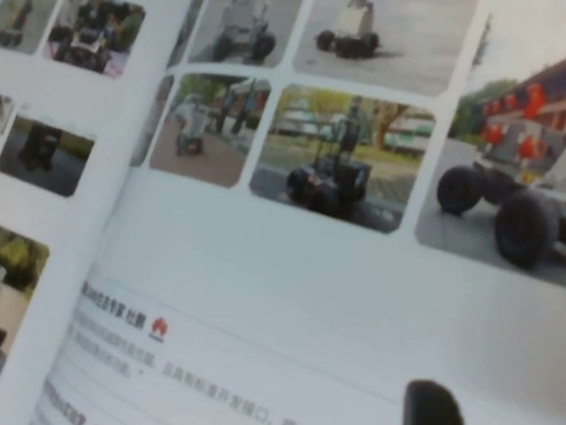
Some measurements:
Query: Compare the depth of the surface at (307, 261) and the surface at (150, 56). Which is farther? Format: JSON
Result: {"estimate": "surface at (150, 56)"}
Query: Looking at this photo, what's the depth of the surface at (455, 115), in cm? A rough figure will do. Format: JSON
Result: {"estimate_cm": 15}
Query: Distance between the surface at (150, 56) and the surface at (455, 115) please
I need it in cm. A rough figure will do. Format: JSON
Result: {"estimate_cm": 14}
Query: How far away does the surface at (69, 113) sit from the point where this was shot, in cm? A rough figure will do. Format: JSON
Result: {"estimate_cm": 28}
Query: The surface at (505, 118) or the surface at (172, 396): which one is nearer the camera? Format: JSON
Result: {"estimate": "surface at (505, 118)"}
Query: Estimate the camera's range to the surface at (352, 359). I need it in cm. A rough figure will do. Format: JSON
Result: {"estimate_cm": 15}
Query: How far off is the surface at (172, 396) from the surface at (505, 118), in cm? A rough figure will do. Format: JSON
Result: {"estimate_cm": 10}
